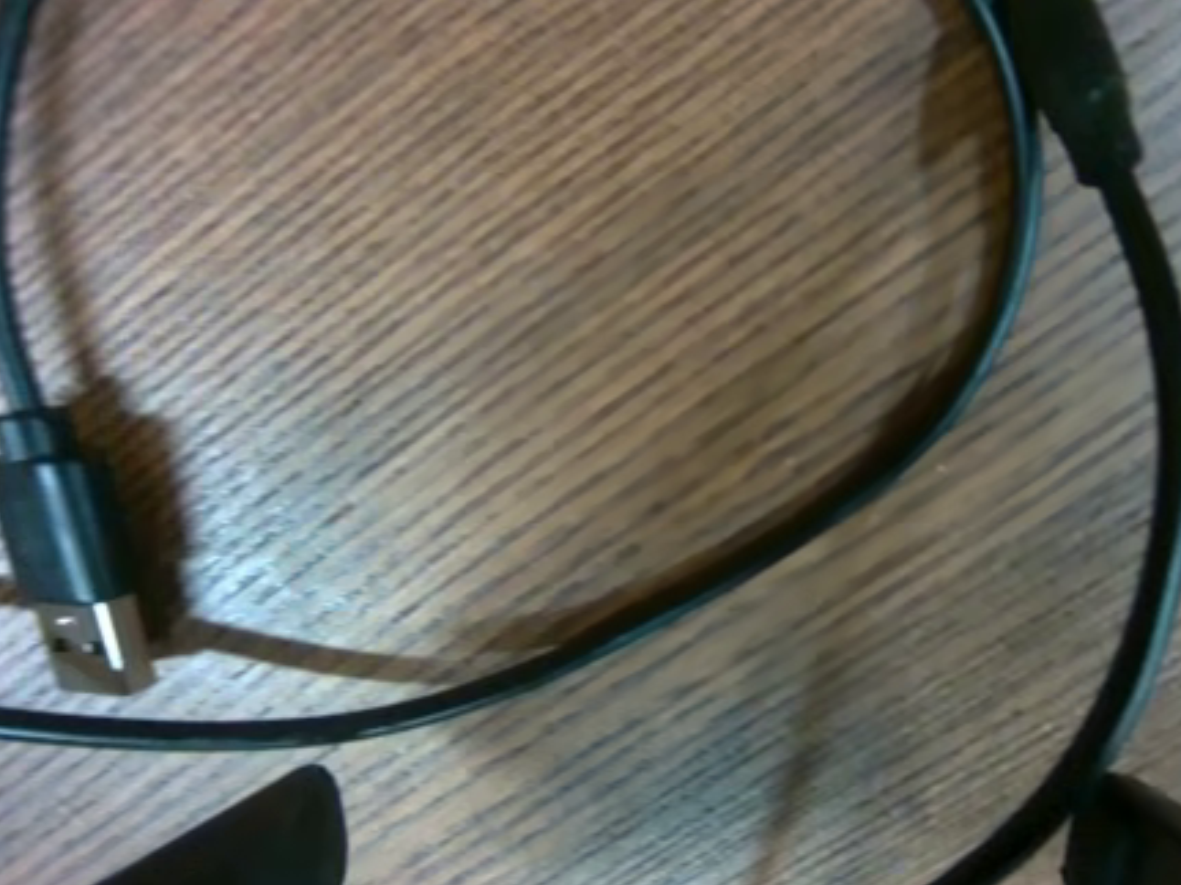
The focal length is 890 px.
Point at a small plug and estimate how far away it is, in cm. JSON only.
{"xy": [56, 502], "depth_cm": 9.9}
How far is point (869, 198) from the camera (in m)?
0.102
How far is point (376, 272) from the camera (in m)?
0.103
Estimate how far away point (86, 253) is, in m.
0.101
